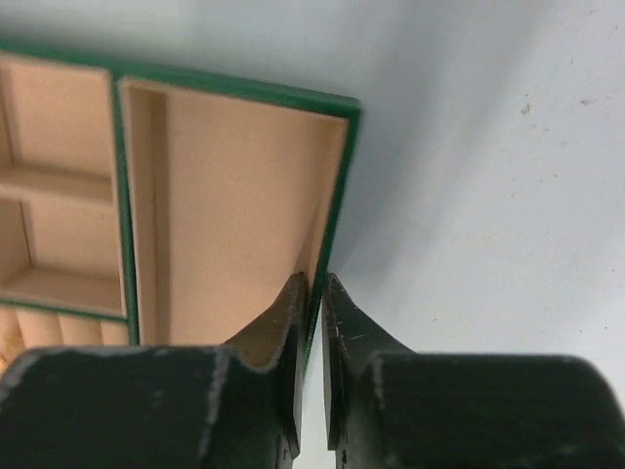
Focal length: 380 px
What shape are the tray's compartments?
Rectangular

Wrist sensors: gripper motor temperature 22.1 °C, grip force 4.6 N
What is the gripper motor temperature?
22.1 °C

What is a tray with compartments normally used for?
Sorting and holding small items

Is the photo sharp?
No, it is somewhat blurry, especially toward the left side.

What distance separates the flat green tray at pixel (x=234, y=195) from the camera?
141 mm

how far away is the flat green tray at pixel (x=234, y=195) from the surface at (x=312, y=234)
33 mm

